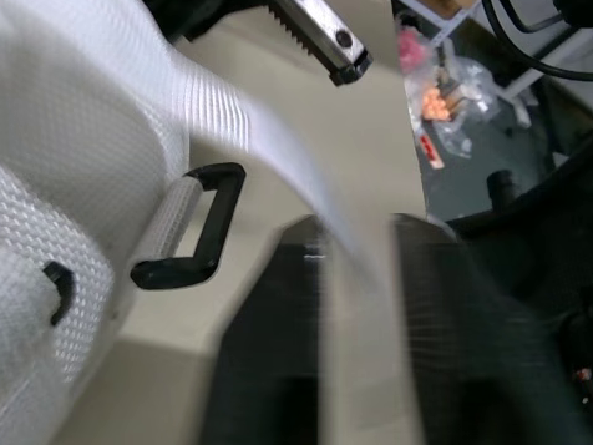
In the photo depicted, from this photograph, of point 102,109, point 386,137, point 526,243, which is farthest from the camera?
point 526,243

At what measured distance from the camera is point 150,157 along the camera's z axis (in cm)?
9.7

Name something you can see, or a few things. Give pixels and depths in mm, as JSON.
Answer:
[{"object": "loose white strap", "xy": [224, 106], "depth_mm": 106}]

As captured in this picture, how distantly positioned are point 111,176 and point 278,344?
48 millimetres

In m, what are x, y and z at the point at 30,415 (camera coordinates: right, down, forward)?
(-0.041, 0.030, 0.078)

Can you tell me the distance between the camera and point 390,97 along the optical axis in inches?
10.06

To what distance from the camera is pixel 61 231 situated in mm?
80

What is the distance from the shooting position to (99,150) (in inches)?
3.55

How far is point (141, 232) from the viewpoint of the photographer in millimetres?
99

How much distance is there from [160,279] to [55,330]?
1.7cm

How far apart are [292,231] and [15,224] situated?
4.7 cm

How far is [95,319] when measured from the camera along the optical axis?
87 mm

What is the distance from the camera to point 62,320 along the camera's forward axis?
77mm

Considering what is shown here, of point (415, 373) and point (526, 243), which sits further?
point (526, 243)

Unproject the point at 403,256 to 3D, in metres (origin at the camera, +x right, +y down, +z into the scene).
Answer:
(0.018, 0.006, 0.081)

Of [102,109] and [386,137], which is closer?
[102,109]

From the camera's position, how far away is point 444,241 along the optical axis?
3.20 inches
